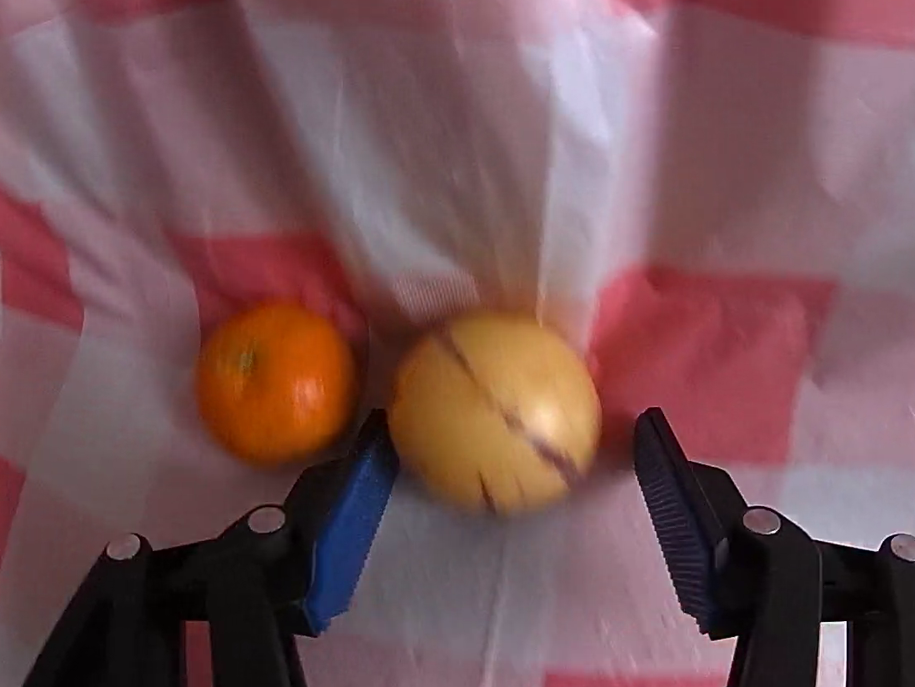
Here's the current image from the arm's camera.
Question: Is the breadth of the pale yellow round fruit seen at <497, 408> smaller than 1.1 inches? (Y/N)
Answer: N

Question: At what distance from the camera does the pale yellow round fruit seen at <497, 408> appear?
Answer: 8.9 centimeters

